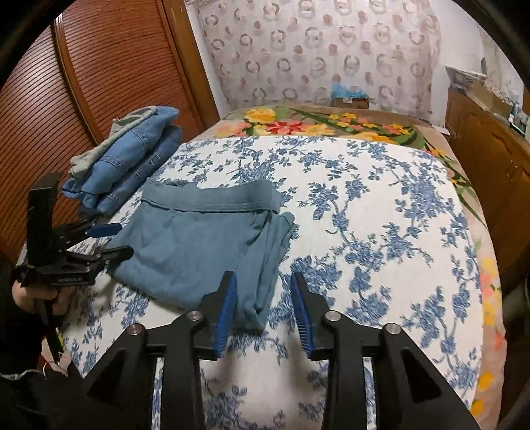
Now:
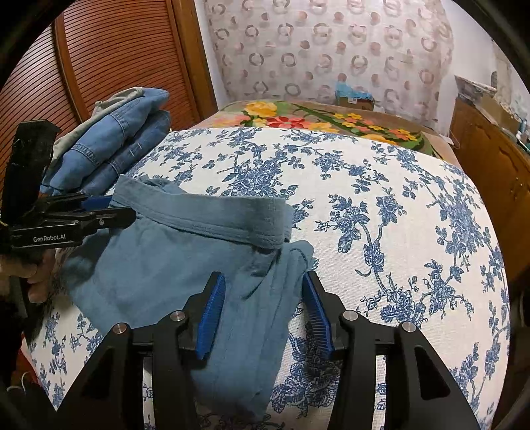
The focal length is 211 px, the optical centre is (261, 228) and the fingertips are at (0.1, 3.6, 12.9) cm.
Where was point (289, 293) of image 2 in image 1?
[278, 244]
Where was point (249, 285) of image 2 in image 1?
[251, 235]
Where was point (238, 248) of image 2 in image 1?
[243, 215]
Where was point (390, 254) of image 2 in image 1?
[353, 219]
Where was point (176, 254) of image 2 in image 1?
[199, 227]
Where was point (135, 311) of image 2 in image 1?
[169, 267]
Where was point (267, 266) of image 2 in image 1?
[262, 221]
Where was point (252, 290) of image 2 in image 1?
[254, 238]
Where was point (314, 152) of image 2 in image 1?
[299, 153]
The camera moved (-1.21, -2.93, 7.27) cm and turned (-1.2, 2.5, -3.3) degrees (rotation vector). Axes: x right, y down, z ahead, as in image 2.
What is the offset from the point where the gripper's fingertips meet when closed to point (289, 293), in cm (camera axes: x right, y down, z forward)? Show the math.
In image 1: (278, 244)
Lens distortion: small
With the camera's turn undone = (278, 244) rotated by (1.2, -2.5, 3.3) degrees = (268, 240)
Disparity in y = 240 - 293 = -53 px
Pixels from centre = 240 - 228 = 12 px
Depth = (focal length * move down - pixels from centre * move ahead) / disparity = (211 * (-2.93) - 12 * 7.27) / (-53) = (-618.23 - 87.24) / (-53) = -705.47 / (-53) = 13.3 cm
Right of the camera ≈ 1.8 cm
Down from the camera ≈ 4.3 cm
Offset = (right, down, depth) - fingertips = (1.8, 4.3, 13.3) - (0.1, 3.6, 12.9) = (1.7, 0.7, 0.4) cm
Between the fingers? yes
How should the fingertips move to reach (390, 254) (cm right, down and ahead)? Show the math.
In image 1: (353, 219)
Lens distortion: too large to triangulate
Depth ≈ 14.4 cm
Right of the camera ≈ 10.3 cm
Down from the camera ≈ 2.1 cm
Offset = (right, down, depth) - fingertips = (10.3, 2.1, 14.4) - (0.1, 3.6, 12.9) = (10.2, -1.5, 1.5) cm
Between the fingers? no
